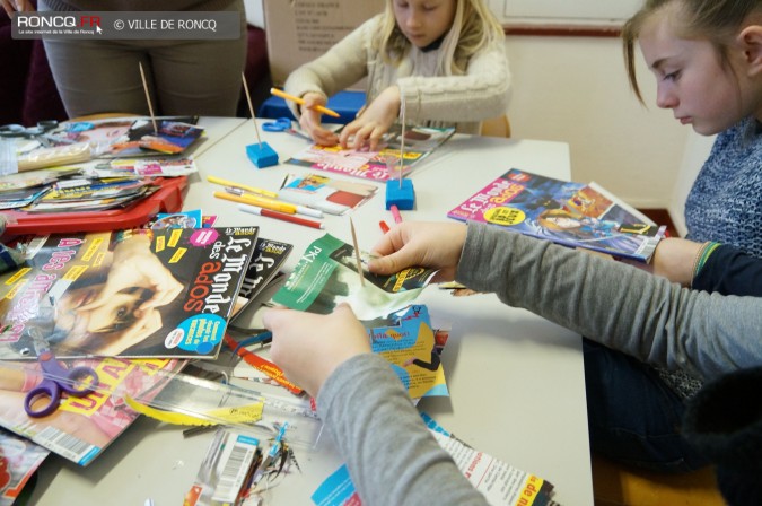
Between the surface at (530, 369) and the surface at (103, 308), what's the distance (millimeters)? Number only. 453
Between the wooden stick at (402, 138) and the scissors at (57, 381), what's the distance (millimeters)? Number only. 590
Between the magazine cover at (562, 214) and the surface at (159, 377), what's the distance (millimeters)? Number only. 557
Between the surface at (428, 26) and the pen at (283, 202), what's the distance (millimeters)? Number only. 505
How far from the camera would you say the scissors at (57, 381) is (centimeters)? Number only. 65.6
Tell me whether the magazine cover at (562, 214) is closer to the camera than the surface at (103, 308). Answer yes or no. No
